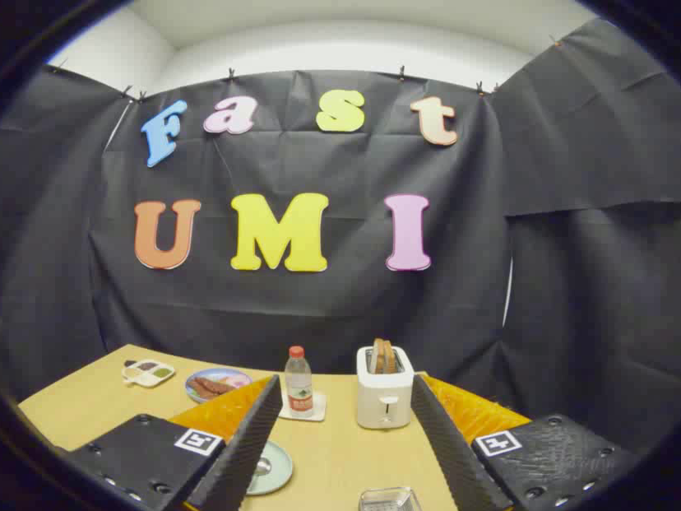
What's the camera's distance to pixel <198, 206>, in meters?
Estimated at 0.917 meters.
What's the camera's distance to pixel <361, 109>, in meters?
Estimated at 0.949 meters.
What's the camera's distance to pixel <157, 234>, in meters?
Estimated at 0.896 meters.
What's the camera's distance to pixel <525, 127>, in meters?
Estimated at 0.680 meters.
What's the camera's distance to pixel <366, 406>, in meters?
Estimated at 0.473 meters.
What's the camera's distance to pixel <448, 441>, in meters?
Estimated at 0.073 meters.
